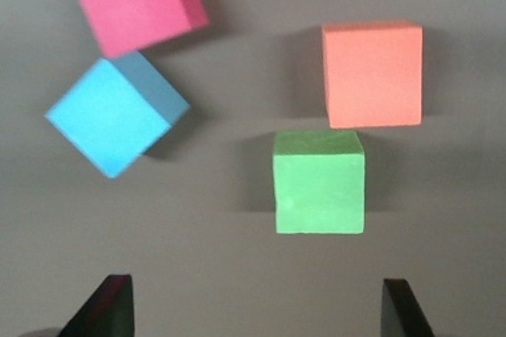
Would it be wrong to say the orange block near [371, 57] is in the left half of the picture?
yes
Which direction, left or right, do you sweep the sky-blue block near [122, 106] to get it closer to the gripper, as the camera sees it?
right
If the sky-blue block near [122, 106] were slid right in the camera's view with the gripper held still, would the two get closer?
yes
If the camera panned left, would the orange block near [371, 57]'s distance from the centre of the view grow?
yes
